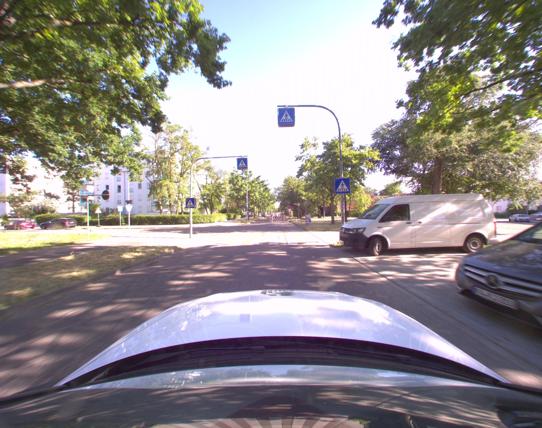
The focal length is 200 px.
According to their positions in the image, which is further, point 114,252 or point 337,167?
point 337,167

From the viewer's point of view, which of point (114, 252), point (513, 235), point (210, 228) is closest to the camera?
point (513, 235)

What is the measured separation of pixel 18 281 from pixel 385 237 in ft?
33.0

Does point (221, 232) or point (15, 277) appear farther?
point (221, 232)

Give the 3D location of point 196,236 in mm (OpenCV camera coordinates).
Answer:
(-5996, 1809, 15536)

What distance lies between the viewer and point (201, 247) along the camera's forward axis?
33.5ft

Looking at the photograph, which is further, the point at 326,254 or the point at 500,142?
the point at 500,142

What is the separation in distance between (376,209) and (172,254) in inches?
341

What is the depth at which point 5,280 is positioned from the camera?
14.7 ft

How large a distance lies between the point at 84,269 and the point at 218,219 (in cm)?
3354

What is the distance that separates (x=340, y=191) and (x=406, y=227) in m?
3.38

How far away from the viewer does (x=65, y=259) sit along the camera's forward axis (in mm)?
6960

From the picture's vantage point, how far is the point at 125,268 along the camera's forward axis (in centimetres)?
652

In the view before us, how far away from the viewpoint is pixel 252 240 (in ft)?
38.6

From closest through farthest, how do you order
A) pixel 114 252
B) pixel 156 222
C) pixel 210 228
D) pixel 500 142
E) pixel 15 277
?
pixel 15 277 < pixel 114 252 < pixel 500 142 < pixel 210 228 < pixel 156 222

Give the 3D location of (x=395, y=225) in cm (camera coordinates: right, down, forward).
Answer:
(422, 43, 710)

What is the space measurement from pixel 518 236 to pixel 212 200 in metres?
50.8

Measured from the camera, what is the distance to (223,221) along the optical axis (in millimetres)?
38220

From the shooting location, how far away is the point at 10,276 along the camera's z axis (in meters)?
4.97

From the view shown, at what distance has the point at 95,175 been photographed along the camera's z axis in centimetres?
1820

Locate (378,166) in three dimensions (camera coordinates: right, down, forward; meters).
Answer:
(11.23, -4.95, 21.96)

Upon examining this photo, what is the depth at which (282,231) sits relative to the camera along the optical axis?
16.6 metres

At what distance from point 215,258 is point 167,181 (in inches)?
1240
